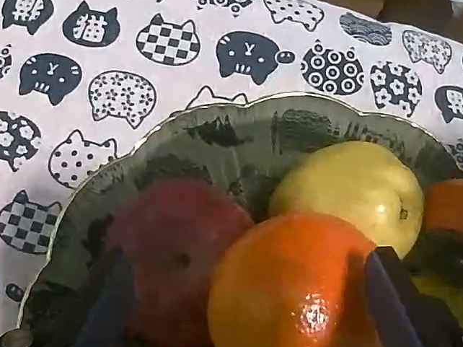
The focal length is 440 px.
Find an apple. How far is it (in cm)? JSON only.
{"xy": [350, 189], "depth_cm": 17.4}
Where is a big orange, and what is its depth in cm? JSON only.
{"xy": [292, 308], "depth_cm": 11.6}
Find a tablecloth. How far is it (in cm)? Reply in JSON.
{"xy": [177, 27], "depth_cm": 27.8}
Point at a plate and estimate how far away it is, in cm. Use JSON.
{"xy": [76, 229], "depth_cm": 17.7}
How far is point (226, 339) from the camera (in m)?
0.121
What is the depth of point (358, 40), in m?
0.289
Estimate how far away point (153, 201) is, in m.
0.175
